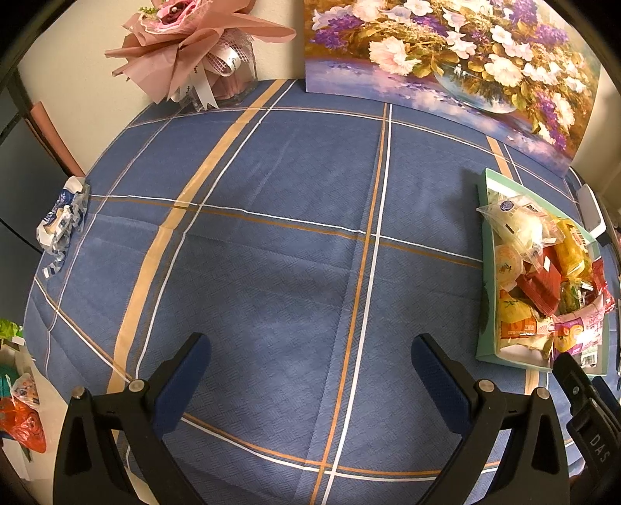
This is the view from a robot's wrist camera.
**Question:** From the camera's point of view, which is nearer: the spot at pixel (319, 92) or the spot at pixel (205, 301)?
a: the spot at pixel (205, 301)
b: the spot at pixel (319, 92)
**Answer:** a

**Question:** If you measured from the camera, how much farther would the spot at pixel (228, 258) be than the spot at pixel (345, 321)?
a: 1.5 cm
b: 3.1 cm
**Answer:** b

**Question:** Determine the distance from the spot at pixel (295, 296) to the spot at pixel (339, 256).
a: 5.5 cm
b: 10.7 cm
**Answer:** a

